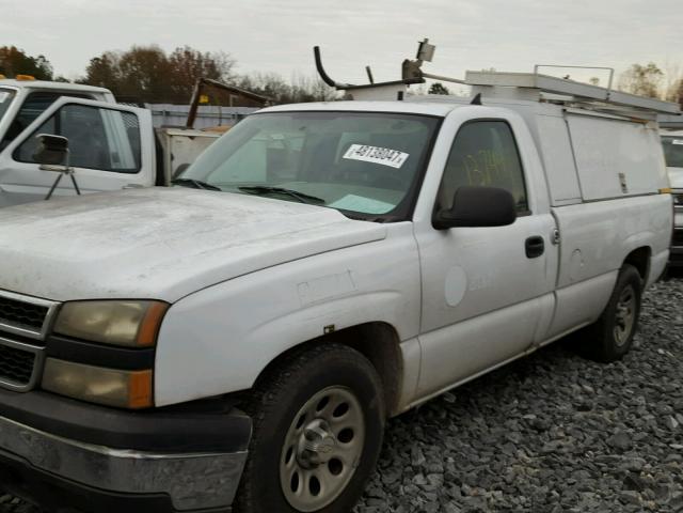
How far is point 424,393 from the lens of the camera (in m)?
3.38

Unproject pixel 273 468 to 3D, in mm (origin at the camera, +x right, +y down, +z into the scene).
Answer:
(-243, 760, 2479)

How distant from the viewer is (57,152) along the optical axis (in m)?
4.84

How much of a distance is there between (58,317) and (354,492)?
145 centimetres

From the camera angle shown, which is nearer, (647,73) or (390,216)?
(390,216)

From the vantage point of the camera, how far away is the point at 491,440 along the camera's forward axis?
3.89 meters

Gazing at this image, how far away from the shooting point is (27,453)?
222 centimetres

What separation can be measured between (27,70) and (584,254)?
98.4 feet

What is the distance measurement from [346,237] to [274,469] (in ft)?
3.09

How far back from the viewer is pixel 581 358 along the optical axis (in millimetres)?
5473

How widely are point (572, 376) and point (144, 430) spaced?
12.2 ft

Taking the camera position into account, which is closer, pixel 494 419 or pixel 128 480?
pixel 128 480

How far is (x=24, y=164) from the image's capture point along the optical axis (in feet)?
17.9

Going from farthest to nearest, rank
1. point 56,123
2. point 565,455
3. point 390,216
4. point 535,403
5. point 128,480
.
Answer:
point 56,123, point 535,403, point 565,455, point 390,216, point 128,480

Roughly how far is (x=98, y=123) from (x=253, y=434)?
14.6 feet

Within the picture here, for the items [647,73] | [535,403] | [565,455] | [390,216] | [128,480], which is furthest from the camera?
[647,73]

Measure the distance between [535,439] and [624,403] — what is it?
99 cm

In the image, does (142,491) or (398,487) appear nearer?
(142,491)

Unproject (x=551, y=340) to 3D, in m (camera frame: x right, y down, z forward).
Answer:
(1.37, 0.55, 4.52)

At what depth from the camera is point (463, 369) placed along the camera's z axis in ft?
11.8

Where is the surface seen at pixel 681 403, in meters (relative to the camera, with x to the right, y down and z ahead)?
(2.27, 0.98, 4.62)

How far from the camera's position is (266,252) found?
250cm

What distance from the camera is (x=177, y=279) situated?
223cm
